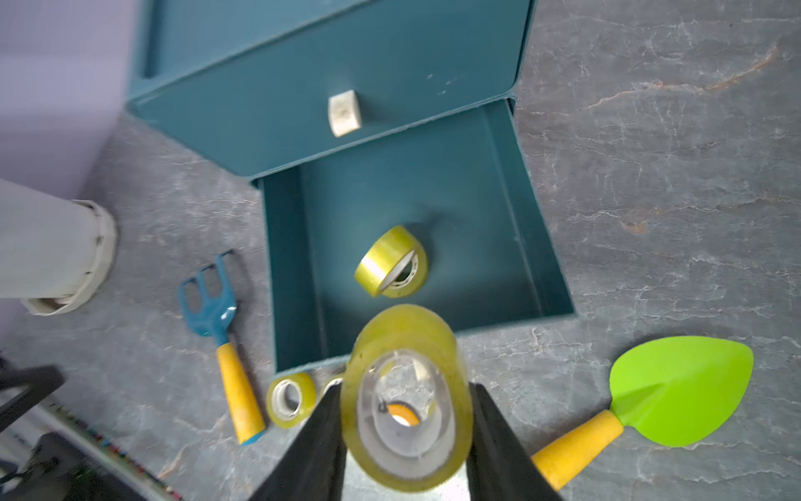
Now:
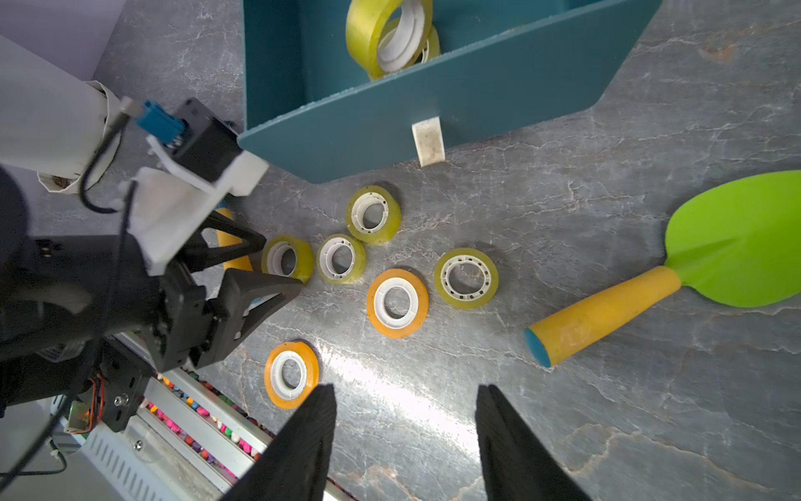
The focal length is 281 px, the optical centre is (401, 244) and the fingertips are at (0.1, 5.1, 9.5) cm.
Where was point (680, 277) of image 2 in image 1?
[622, 423]
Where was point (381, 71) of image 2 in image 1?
[381, 294]
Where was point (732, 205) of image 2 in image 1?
[655, 360]
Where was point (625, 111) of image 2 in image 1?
[571, 269]
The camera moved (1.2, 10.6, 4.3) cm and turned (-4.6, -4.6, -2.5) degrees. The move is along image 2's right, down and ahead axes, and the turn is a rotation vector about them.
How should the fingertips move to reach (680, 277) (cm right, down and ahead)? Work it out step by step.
Match in image 1: (622, 423)
Lens distortion: small, but non-square pixels can throw off triangulation
Estimated depth ≈ 18.5 cm
Right of the camera = (x - centre x) × depth / focal length = (680 - 401) × 18.5 / 281 = 18.4 cm
Down from the camera = (y - centre y) × depth / focal length = (277 - 244) × 18.5 / 281 = 2.2 cm
Offset = (right, down, depth) - fingertips = (18.4, 2.2, 18.5) - (0.1, 5.1, 9.5) = (18.3, -2.9, 9.0) cm
Is that point where the fingertips would close? no
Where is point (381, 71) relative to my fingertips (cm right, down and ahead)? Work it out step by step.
Match in image 1: (381, 294)
Lens distortion: small, but non-square pixels can throw off triangulation
Estimated depth ≈ 15.8 cm
Right of the camera ≈ -1.1 cm
Down from the camera ≈ -9.1 cm
Offset = (right, down, depth) - fingertips = (-1.1, -9.1, 15.8) - (0.1, 5.1, 9.5) = (-1.2, -14.2, 6.3) cm
Is that point where the fingertips would close? no
